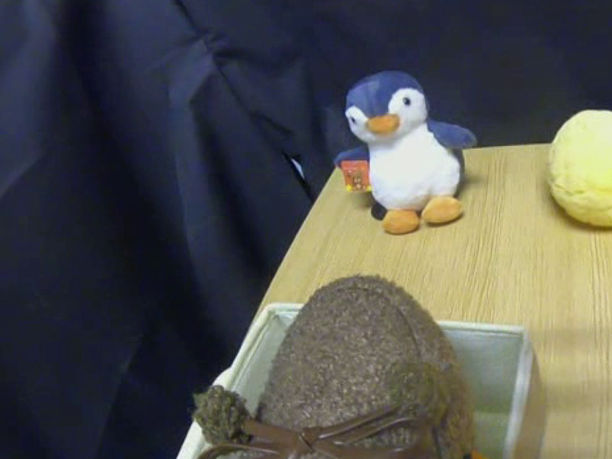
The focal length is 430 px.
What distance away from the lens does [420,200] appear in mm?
536

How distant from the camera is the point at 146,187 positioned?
0.892 meters

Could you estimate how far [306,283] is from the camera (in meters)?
0.579

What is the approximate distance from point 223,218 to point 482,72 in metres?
0.623

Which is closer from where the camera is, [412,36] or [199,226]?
[412,36]

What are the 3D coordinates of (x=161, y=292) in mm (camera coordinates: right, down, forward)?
(-317, 139, 884)

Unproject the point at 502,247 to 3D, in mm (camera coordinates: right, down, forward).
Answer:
(227, 22, 466)

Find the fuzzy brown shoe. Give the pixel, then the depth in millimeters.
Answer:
[350, 407], 127 millimeters

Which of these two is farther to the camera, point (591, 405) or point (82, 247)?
point (82, 247)

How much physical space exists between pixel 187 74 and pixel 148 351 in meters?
0.632

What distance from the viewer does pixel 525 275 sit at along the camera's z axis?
0.422m

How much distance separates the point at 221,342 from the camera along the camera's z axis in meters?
1.022

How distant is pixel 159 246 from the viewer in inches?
35.75

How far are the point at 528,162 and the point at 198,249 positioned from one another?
701 millimetres

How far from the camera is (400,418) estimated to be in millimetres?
117

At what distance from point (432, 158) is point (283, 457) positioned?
466 mm

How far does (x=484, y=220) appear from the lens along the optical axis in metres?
0.514

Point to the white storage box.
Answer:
(504, 372)
